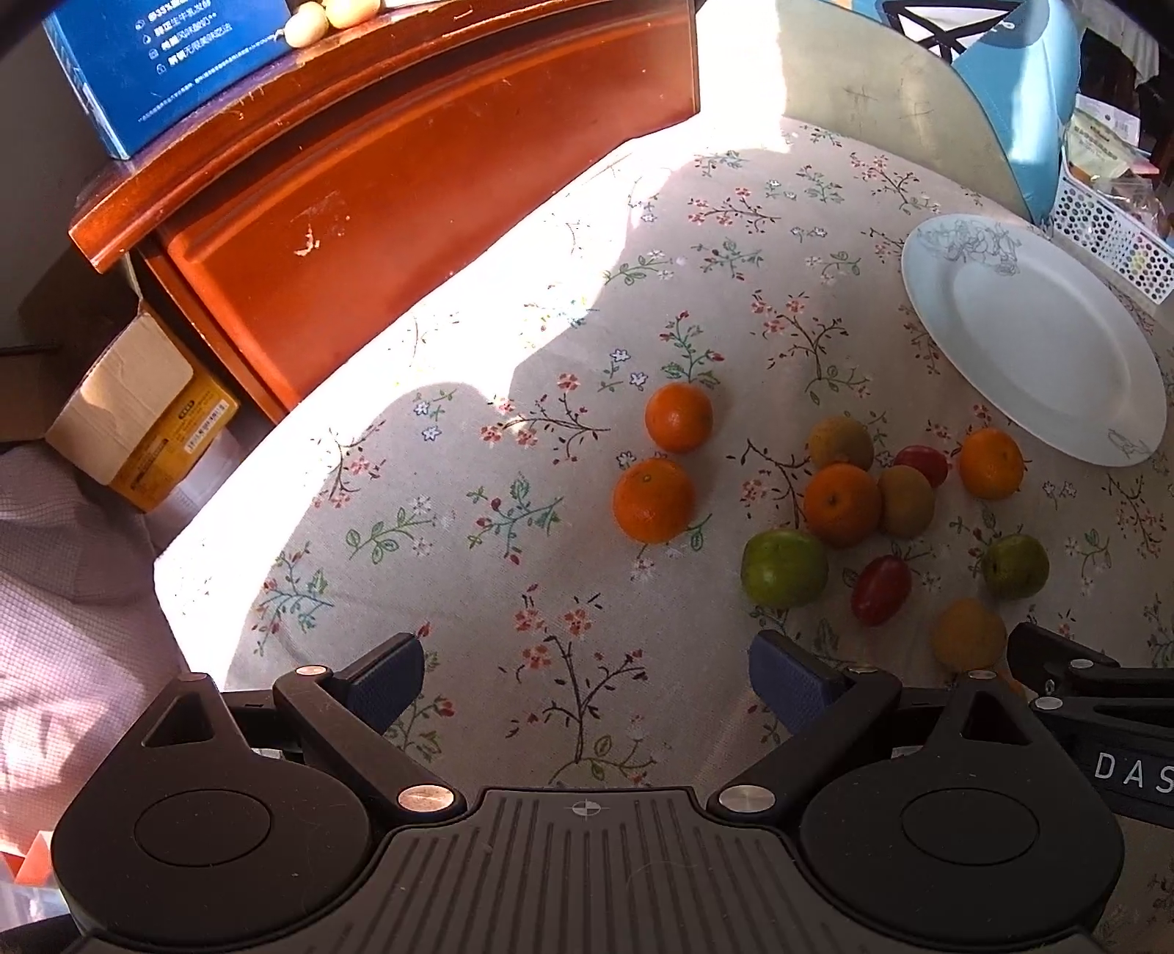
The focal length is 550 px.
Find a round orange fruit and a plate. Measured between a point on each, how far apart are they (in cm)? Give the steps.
Round orange fruit: pixel (679, 415), depth ≈ 22.1 cm
Plate: pixel (1033, 329), depth ≈ 24.0 cm
Difference in the image plane ≈ 24.6 cm
Depth difference = 24.0 - 22.1 = 1.9 cm
Total distance = √(difference in the image plane² + depth difference²) = √(24.6² + 1.9²) = 24.7 cm
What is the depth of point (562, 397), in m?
0.262
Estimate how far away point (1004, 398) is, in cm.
21.4
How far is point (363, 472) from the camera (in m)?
0.257
